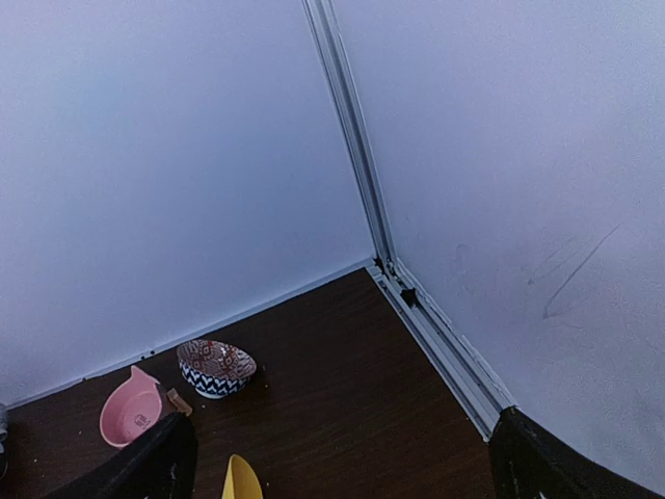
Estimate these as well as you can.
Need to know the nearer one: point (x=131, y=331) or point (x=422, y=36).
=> Point (x=422, y=36).
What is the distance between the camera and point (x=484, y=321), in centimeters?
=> 38.7 centimeters.
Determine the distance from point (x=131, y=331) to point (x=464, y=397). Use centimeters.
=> 59.0 centimeters.
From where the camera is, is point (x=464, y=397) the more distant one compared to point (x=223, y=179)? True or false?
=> False.
